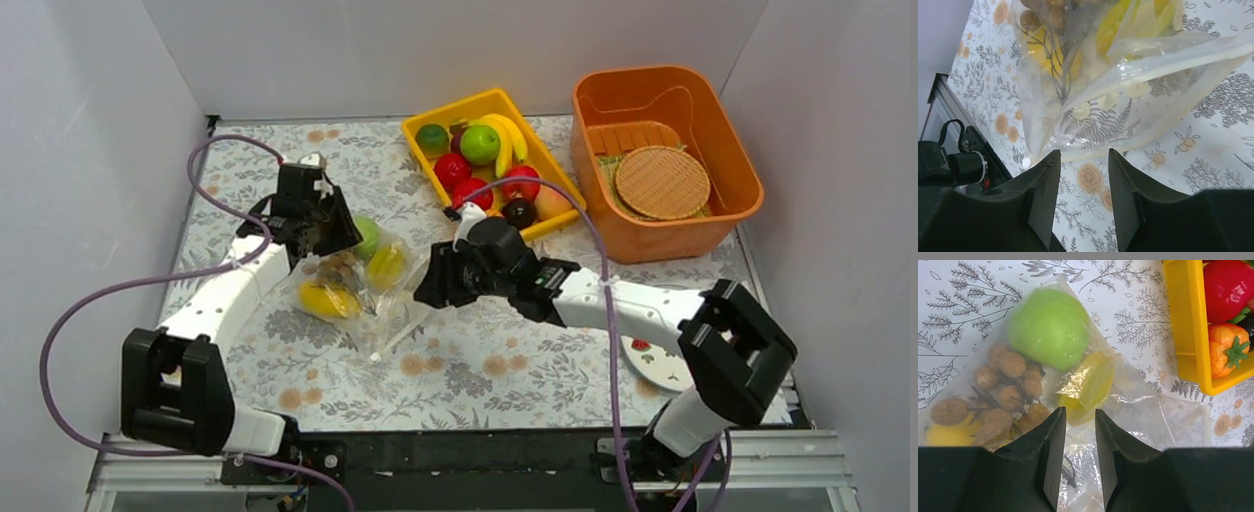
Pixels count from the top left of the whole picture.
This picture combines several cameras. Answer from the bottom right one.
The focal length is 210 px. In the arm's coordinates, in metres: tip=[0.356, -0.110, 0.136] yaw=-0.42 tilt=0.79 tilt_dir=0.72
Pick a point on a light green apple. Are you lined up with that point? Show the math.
Light green apple: pixel (1050, 328)
Going straight down, the gripper lands at: (1044, 387)
Error right in the picture ≈ -0.010 m, after correcting for the viewing angle (in raw pixels, the point is right of the landing spot)
Error up in the picture ≈ 0.064 m
Picture right, in the arm's axes = (cos(yaw), sin(yaw)) = (cos(-0.42), sin(-0.42)) = (0.913, -0.408)
Picture up, in the arm's axes = (-sin(yaw), cos(yaw)) = (0.408, 0.913)
Move = error right × picture right + error up × picture up = -0.010 × (0.913, -0.408) + 0.064 × (0.408, 0.913) = (0.017, 0.063) m
Target = tip + move = (0.356, -0.110) + (0.017, 0.063) = (0.373, -0.047) m
Length of the move = √(0.017² + 0.063²) = 0.065 m
Lined up (within 0.02 m)? 0.065 ≥ 0.02, so no
